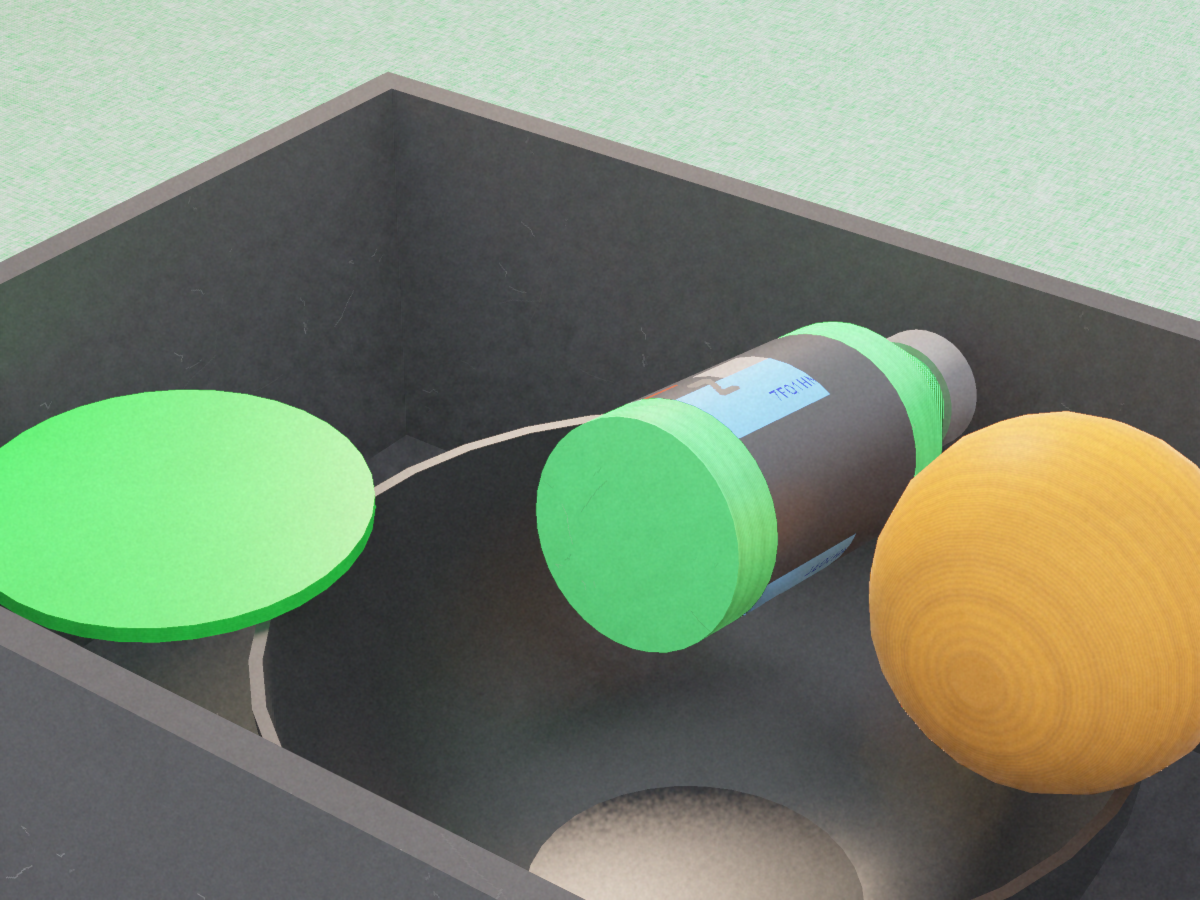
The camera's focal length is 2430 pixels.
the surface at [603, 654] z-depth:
627 millimeters
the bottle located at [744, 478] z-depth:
500 millimeters
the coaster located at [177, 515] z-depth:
569 millimeters
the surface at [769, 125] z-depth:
2806 millimeters
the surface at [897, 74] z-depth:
2934 millimeters
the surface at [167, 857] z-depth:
469 millimeters
